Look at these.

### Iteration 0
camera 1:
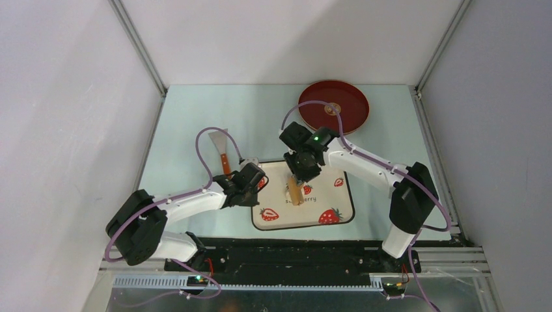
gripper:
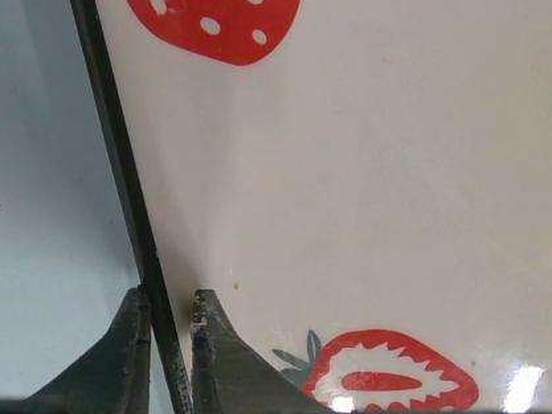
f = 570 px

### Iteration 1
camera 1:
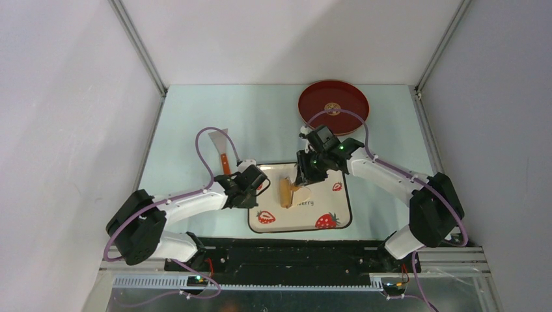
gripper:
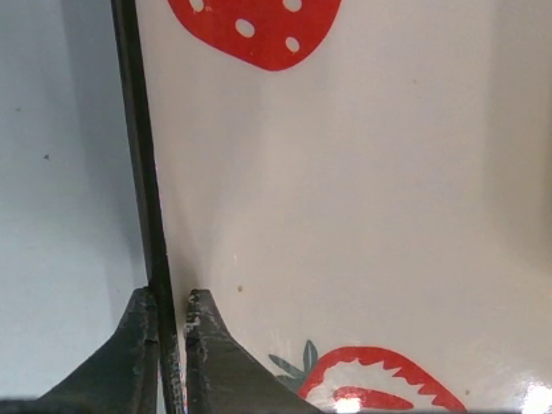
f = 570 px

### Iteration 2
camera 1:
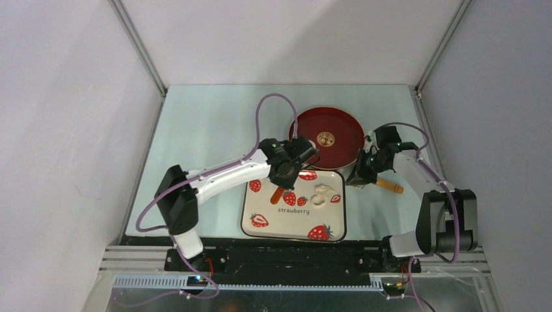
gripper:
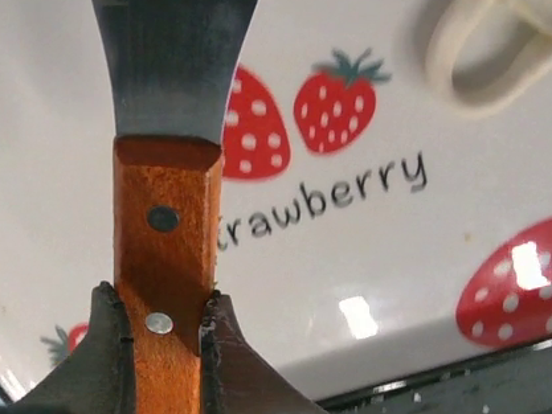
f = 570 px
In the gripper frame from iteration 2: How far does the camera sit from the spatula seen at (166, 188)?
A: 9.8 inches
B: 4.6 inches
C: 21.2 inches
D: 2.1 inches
B
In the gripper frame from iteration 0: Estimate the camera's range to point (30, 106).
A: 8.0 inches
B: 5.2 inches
B
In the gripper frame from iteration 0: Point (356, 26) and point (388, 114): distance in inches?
0.9 inches
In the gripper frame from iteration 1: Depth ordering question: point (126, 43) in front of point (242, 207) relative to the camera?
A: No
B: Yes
B
